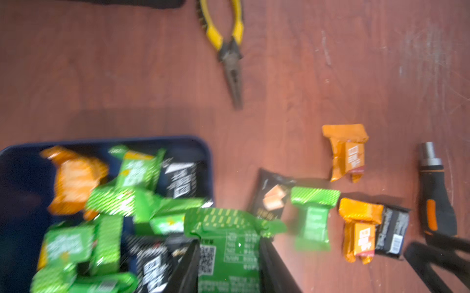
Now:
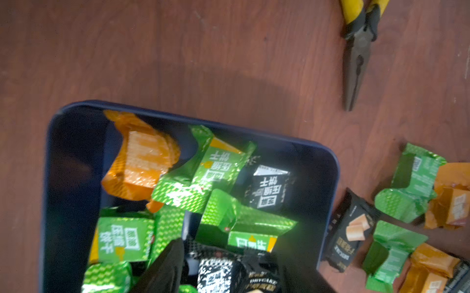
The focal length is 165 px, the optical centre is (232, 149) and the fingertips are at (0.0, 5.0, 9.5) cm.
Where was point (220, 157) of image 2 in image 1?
[135, 164]
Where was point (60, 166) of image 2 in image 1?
[10, 200]
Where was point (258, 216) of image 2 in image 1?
[175, 203]
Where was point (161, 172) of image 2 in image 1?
[91, 187]
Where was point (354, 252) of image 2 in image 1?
[278, 219]
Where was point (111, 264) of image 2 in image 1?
[56, 267]
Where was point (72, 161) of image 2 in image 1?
[21, 194]
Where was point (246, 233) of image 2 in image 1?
[165, 218]
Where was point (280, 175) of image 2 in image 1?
[188, 167]
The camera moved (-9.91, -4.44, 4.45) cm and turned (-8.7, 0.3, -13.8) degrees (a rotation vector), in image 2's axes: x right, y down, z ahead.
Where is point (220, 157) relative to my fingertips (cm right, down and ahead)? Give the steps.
Same point in image 1: (135, 164)
Lens distortion: small
Corrected for the turn = (135, 164) rotated by (8.7, -0.3, 13.8) degrees = (135, 115)
Parallax in x = 135 - 220 = -85 px
Pixels from centre = 135 - 232 = -97 px
Depth = (focal length × move right - pixels from centre × move ahead) / parallax = (165 × (-9.91) - (-97) × 4.45) / (-85) = (-1635.15 - (-431.65)) / (-85) = -1203.5 / (-85) = 14.2 cm
Right of the camera = (x - centre x) × depth / focal length = (220 - 232) × 14.2 / 165 = -1.0 cm
Down from the camera = (y - centre y) × depth / focal length = (157 - 149) × 14.2 / 165 = 0.7 cm
Offset = (right, down, depth) - fingertips = (-1.0, 0.7, 14.2) - (0.0, 5.0, 9.5) = (-1.0, -4.3, 4.7) cm
Would closing now pinch that exact spot? no
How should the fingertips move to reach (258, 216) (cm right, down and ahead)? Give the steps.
Same point in image 1: (175, 203)
Lens distortion: small
Corrected for the turn = (175, 203) rotated by (8.7, -0.3, 13.8) degrees = (168, 162)
Parallax in x = 168 - 258 = -90 px
Pixels from centre = 168 - 232 = -64 px
Depth = (focal length × move right - pixels from centre × move ahead) / parallax = (165 × (-9.91) - (-64) × 4.45) / (-90) = (-1635.15 - (-284.8)) / (-90) = -1350.35 / (-90) = 15.0 cm
Right of the camera ≈ 2.4 cm
Down from the camera ≈ 5.8 cm
Offset = (right, down, depth) - fingertips = (2.4, 5.8, 15.0) - (0.0, 5.0, 9.5) = (2.4, 0.8, 5.5) cm
Would closing now pinch that exact spot? no
